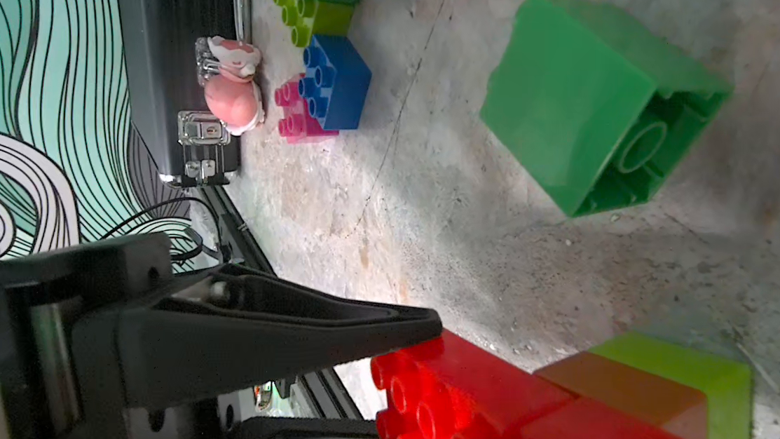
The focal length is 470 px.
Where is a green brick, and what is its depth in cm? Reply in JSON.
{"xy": [599, 104], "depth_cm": 9.5}
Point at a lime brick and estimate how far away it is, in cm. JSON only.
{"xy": [715, 376], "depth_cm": 10.6}
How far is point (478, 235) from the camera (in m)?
0.18
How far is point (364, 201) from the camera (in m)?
0.25
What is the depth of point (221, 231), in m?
0.49
